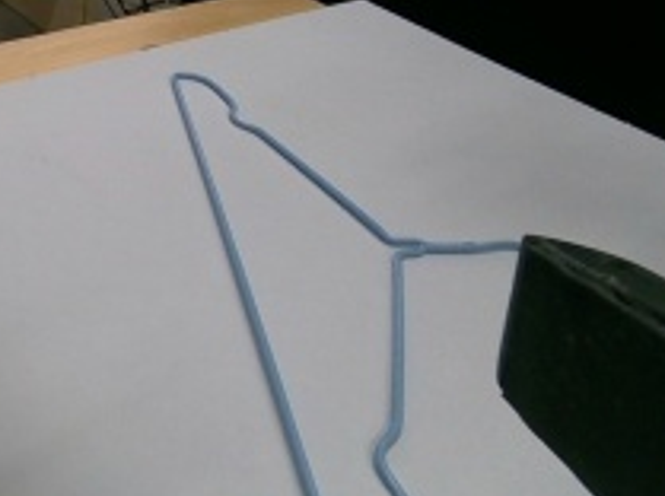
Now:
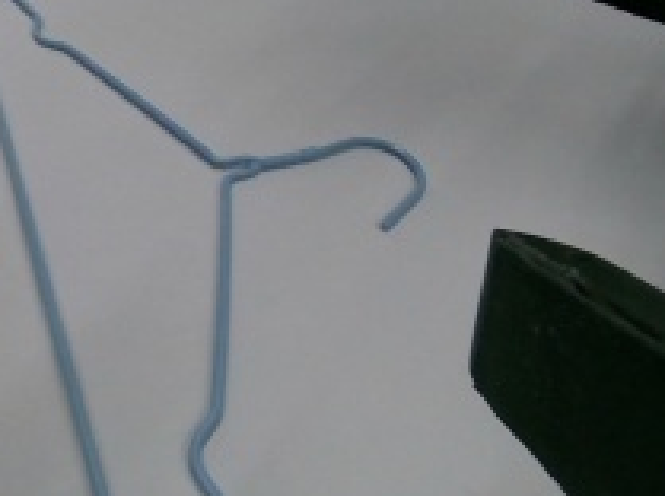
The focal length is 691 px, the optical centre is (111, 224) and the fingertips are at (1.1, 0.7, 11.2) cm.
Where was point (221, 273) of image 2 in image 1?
[396, 325]
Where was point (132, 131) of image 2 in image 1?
[315, 205]
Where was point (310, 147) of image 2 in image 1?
[470, 242]
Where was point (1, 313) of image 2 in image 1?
[215, 324]
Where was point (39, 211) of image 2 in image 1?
[242, 252]
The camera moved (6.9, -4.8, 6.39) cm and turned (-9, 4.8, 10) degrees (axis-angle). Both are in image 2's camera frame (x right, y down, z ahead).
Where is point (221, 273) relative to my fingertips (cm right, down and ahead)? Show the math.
In image 1: (396, 325)
Lens distortion: small
Corrected for the turn = (396, 325) rotated by (9, -4.8, -10) degrees = (333, 171)
Disparity in x = 333 - 221 = 112 px
Pixels from centre = 333 - 111 = 222 px
Depth = (focal length * move right - pixels from centre * move ahead) / disparity = (691 * 6.9 - 222 * 6.39) / 112 = (4767.9 - 1418.58) / 112 = 3349.32 / 112 = 29.9 cm
Right of the camera = (x - centre x) * depth / focal length = (221 - 111) * 29.9 / 691 = 4.8 cm
Down from the camera = (y - centre y) * depth / focal length = (273 - 224) * 29.9 / 691 = 2.1 cm
Offset = (right, down, depth) - fingertips = (4.8, 2.1, 29.9) - (1.1, 0.7, 11.2) = (3.7, 1.4, 18.7) cm
Between the fingers? no
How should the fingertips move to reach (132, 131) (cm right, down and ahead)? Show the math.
In image 1: (315, 205)
Lens distortion: small
Corrected for the turn = (315, 205) rotated by (9, -4.8, -10) degrees = (241, 67)
Disparity in x = 241 - 132 = 109 px
Pixels from centre = 241 - 111 = 130 px
Depth = (focal length * move right - pixels from centre * move ahead) / disparity = (691 * 6.9 - 130 * 6.39) / 109 = (4767.9 - 830.7) / 109 = 3937.2 / 109 = 36.1 cm
Right of the camera = (x - centre x) * depth / focal length = (132 - 111) * 36.1 / 691 = 1.1 cm
Down from the camera = (y - centre y) * depth / focal length = (131 - 224) * 36.1 / 691 = -4.9 cm
Offset = (right, down, depth) - fingertips = (1.1, -4.9, 36.1) - (1.1, 0.7, 11.2) = (0.0, -5.6, 24.9) cm
Between the fingers? no
